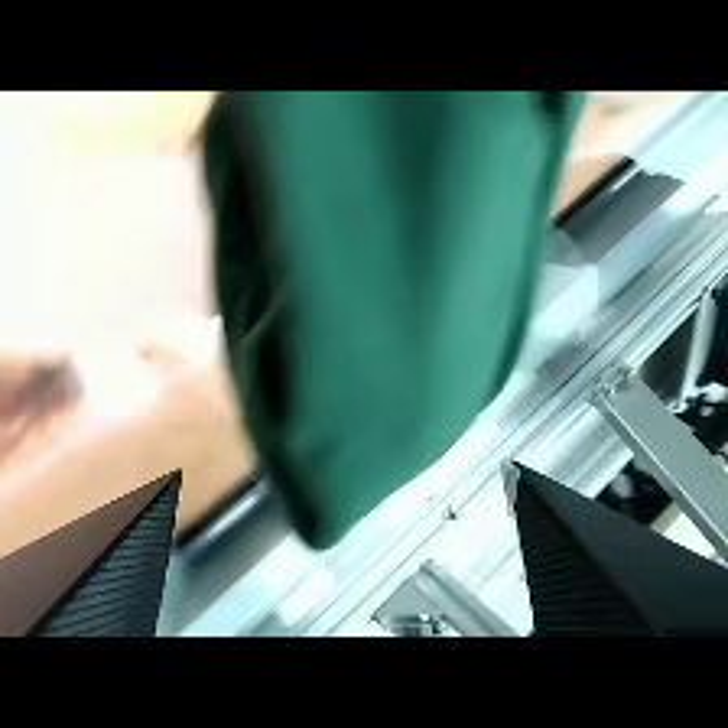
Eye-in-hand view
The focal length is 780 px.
Which sits in front relative to the camera, pixel <209, 385> or pixel <619, 287>?
Pixel <209, 385>, I think.
Along the viewing direction, how far away is pixel <680, 251>?
Close to 0.528 metres.
what depth is pixel <128, 193> at
It's roughly 0.219 metres from the lens.
I want to know how far pixel <427, 619> is from the camera.
Around 0.446 metres.
how far away is pixel <173, 128> from the camera in this shot
It's about 0.217 metres away.
How far is pixel <173, 128> to pixel <209, 385>?
0.099 metres
Depth to pixel <690, 180>, please.
0.489 metres, roughly.
